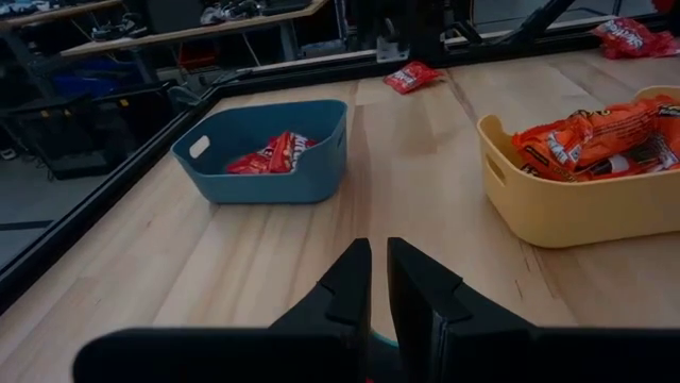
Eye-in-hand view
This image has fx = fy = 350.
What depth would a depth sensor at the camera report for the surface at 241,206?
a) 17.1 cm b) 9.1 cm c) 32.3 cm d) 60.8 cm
c

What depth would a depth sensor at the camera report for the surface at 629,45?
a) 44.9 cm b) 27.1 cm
a

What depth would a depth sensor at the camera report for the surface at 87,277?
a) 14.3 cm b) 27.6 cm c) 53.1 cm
b

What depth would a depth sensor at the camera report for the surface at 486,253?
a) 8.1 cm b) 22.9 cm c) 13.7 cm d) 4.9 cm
b

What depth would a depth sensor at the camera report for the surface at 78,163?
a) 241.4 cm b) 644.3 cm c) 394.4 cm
a

